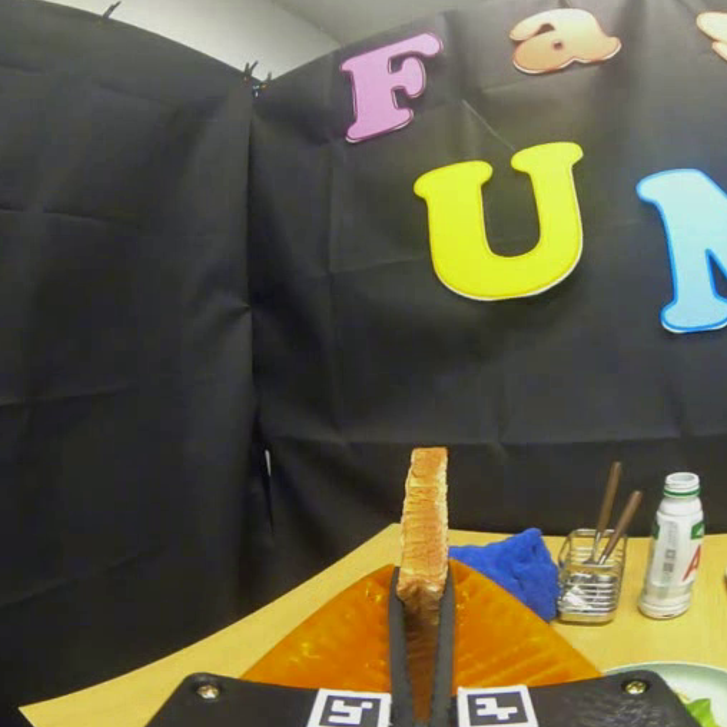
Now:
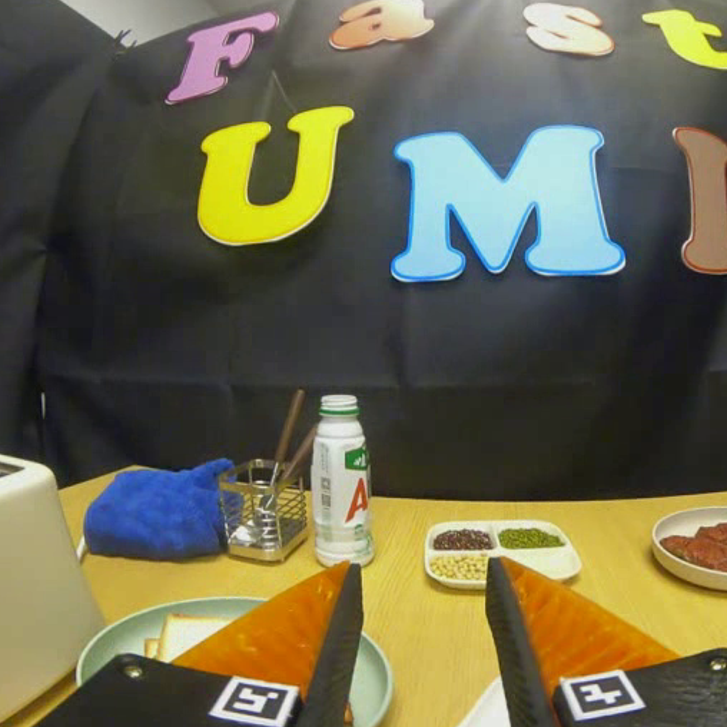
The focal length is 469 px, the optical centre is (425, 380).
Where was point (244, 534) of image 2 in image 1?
[576, 601]
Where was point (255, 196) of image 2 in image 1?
[498, 246]
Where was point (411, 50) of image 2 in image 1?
[608, 73]
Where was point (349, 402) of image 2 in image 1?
[691, 482]
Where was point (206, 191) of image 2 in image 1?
[437, 240]
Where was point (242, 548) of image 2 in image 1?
[576, 614]
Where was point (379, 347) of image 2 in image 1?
[658, 399]
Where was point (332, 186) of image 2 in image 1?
[583, 233]
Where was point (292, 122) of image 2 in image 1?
[515, 161]
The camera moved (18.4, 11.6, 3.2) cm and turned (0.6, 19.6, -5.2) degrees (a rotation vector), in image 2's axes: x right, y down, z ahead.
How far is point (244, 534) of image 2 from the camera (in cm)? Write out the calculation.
Match in image 1: (576, 601)
Lens distortion: too large to triangulate
Depth ≈ 45.7 cm
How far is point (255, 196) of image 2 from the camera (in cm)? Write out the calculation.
Match in image 1: (498, 246)
Lens distortion: too large to triangulate
Depth ≈ 72.6 cm
